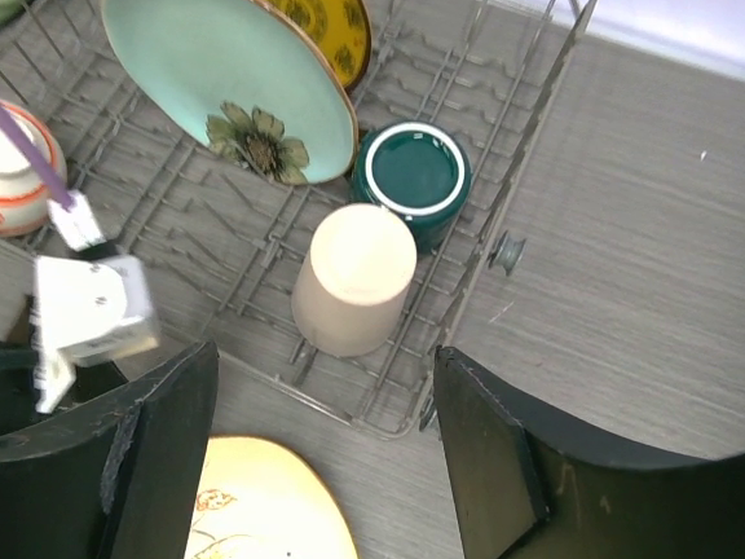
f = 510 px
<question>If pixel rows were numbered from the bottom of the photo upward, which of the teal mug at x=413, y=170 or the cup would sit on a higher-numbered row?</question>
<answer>the teal mug</answer>
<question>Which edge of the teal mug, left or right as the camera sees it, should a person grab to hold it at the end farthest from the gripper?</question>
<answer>right</answer>
